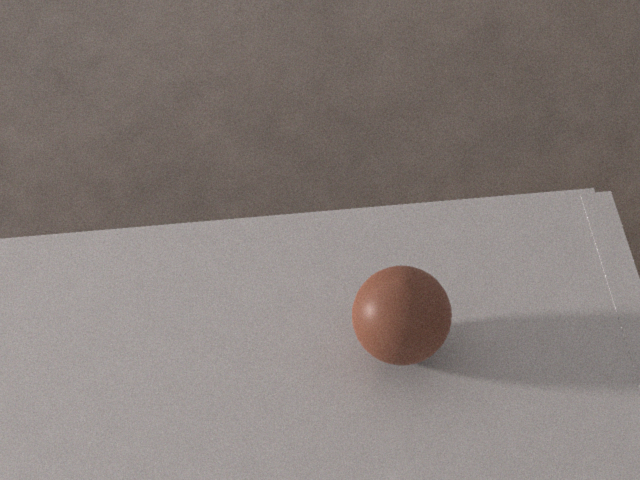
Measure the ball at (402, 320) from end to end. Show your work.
Physical span ≈ 4.2 cm
Edges: (402, 265), (402, 364)
Span in the image = 364 - 265 = 99 px
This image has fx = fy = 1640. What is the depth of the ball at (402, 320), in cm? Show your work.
Depth = focal length · physical span / span in the image = 1640 · 4.2 / 99 = 69.6 cm
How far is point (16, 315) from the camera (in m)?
0.74
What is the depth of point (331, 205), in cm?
136.7
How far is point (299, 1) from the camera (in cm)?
120.5
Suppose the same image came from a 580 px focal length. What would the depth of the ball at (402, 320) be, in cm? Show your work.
Depth = focal length · physical span / span in the image = 580 · 4.2 / 99 = 24.6 cm
